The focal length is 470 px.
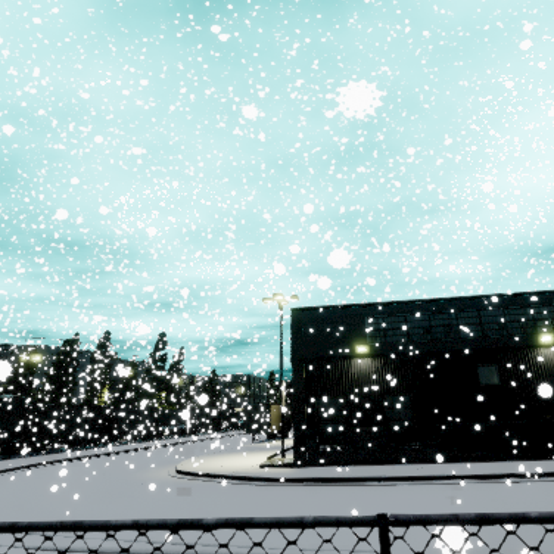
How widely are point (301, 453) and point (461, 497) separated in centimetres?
1017

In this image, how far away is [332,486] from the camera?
65.1 ft

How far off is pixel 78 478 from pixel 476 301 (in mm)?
23807

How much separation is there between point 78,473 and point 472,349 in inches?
948

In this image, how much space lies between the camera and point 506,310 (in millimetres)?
24885

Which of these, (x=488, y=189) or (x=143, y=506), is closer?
(x=488, y=189)

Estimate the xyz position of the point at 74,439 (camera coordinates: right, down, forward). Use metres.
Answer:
(-20.43, 16.38, 52.71)

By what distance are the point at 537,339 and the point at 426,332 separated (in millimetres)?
5515

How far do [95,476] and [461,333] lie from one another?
71.3 ft

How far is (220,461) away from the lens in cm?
3087

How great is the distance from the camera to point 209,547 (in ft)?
34.4

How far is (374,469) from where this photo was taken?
74.2 feet

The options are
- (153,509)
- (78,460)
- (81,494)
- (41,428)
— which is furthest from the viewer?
(41,428)

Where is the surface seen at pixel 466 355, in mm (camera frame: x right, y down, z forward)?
(9920, 4051, 24612)

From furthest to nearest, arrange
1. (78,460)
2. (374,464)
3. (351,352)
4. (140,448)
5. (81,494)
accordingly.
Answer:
(140,448) → (78,460) → (351,352) → (374,464) → (81,494)

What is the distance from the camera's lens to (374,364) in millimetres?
25456

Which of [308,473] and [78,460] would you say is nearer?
[308,473]

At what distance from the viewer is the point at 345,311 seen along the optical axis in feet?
86.9

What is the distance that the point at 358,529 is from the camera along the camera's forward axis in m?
12.5

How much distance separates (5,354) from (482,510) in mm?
75115

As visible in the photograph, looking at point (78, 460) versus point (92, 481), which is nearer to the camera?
point (92, 481)

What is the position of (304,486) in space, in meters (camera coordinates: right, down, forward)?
(1.22, 8.31, 20.24)

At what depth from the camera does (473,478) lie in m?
19.2
